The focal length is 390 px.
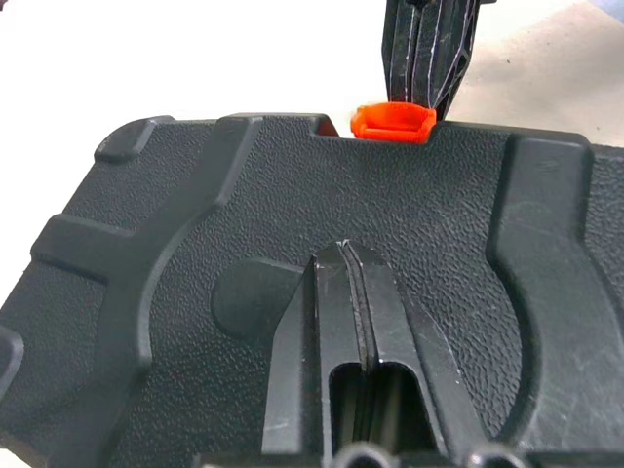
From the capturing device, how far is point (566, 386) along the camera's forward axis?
98 mm

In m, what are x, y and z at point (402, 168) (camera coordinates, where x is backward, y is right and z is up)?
(-0.139, 0.033, 0.025)

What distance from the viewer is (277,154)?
159 millimetres

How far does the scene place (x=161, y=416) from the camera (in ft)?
0.41

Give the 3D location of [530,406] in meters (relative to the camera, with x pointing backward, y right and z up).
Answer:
(-0.099, 0.057, -0.044)

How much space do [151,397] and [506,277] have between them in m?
0.12

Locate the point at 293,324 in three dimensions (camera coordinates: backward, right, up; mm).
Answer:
(-69, -3, -16)

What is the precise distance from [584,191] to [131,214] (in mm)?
176

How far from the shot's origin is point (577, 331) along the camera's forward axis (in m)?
0.10

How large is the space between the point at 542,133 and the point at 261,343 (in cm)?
11.8

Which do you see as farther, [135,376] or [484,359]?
[135,376]

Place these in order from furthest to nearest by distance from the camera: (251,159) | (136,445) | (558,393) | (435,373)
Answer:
(251,159)
(136,445)
(558,393)
(435,373)

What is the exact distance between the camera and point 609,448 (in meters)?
0.09

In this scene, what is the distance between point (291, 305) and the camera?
7.3cm

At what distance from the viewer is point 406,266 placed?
0.407 ft

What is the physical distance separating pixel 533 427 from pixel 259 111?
0.17m

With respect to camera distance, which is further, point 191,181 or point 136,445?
point 191,181

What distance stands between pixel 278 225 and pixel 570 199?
9.7 centimetres

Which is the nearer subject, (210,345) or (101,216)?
(210,345)

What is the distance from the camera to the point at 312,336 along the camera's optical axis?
0.07 m

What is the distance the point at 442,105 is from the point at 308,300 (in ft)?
0.34

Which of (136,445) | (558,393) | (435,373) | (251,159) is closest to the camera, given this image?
(435,373)

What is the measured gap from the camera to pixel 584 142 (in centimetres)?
12.3
